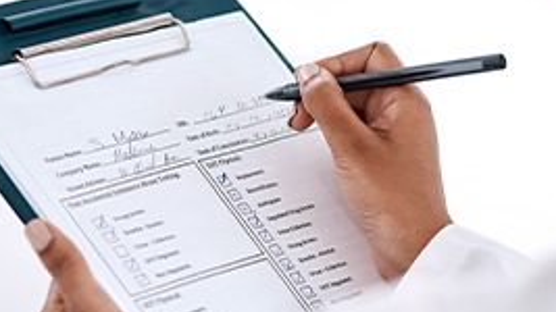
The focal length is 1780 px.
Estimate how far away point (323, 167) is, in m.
1.086
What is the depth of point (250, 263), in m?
1.008
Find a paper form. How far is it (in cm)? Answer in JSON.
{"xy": [182, 196], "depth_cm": 103.0}
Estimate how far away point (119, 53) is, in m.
1.096
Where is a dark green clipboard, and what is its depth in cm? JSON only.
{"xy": [40, 28], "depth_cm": 109.7}
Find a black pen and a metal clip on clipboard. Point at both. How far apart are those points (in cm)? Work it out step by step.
Black pen: pixel (398, 75), depth ≈ 108.7 cm
Metal clip on clipboard: pixel (100, 38), depth ≈ 110.0 cm
Difference across the image ≈ 18.6 cm
Depth difference = 110.0 − 108.7 = 1.3 cm
Total distance = √(difference across the image² + depth difference²) = √(18.6² + 1.3²) = 18.6 cm
